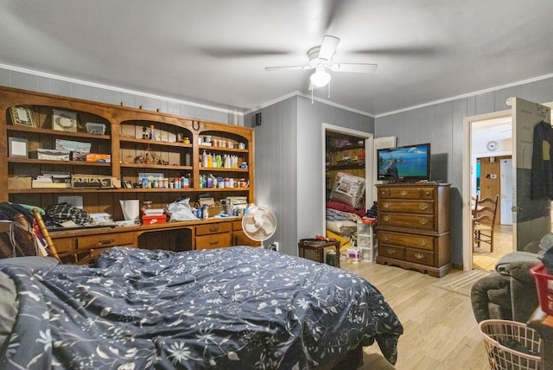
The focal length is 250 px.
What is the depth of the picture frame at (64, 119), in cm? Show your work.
Edge pixels: (51, 121), (77, 121)
Actual size ~ 27.5 cm
Apparent size = 77 - 51 = 26 px
Distance from the camera = focal length * actual size / apparent size = 250 * 27.5 / 26 = 264.4 cm
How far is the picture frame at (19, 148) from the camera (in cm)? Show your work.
Edge pixels: (18, 137), (18, 157)
Actual size ~ 19.2 cm
Apparent size = 157 - 137 = 20 px
Distance from the camera = focal length * actual size / apparent size = 250 * 19.2 / 20 = 240.0 cm
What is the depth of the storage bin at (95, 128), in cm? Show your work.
Edge pixels: (85, 126), (106, 129)
Actual size ~ 23.8 cm
Apparent size = sqrt((106 - 85)**2 + (129 - 126)**2) = 21 px
Distance from the camera = focal length * actual size / apparent size = 250 * 23.8 / 21 = 283.3 cm
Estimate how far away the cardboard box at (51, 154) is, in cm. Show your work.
Edge pixels: (36, 153), (69, 156)
Actual size ~ 34.4 cm
Apparent size = sqrt((69 - 36)**2 + (156 - 153)**2) = 33 px
Distance from the camera = focal length * actual size / apparent size = 250 * 34.4 / 33 = 260.6 cm
